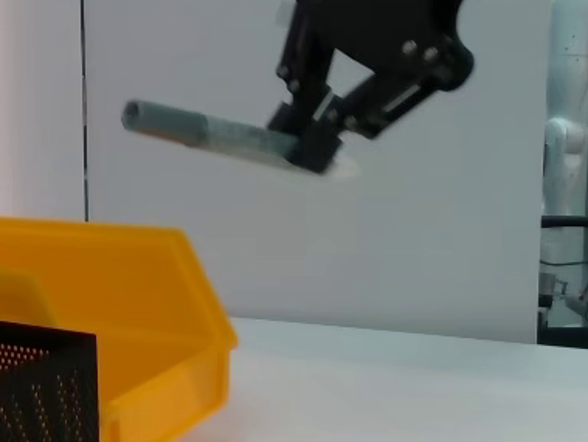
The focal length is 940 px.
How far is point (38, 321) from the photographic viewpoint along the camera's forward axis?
40.2 centimetres

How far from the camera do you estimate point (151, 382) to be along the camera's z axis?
1.436 ft

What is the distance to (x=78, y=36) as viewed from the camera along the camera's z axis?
826 mm

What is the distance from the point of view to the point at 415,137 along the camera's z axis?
2.515ft

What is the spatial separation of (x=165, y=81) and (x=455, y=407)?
0.384 metres

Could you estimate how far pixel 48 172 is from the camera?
0.804m

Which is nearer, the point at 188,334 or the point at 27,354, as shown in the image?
the point at 27,354

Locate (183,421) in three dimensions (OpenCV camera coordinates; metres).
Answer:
(-0.055, 0.100, 0.470)

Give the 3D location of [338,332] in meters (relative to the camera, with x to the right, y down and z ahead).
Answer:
(0.036, 0.091, 0.771)

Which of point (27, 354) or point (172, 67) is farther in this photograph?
point (172, 67)

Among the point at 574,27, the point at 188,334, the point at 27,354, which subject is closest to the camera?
the point at 27,354

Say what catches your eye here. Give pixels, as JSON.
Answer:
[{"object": "knife", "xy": [210, 132]}]

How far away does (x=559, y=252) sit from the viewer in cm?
239.0

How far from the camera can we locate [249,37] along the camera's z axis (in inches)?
31.01

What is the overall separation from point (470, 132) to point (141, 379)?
358mm

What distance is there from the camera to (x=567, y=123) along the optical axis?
2.190 m

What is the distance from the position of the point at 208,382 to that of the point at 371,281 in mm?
320

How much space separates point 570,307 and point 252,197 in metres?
1.736
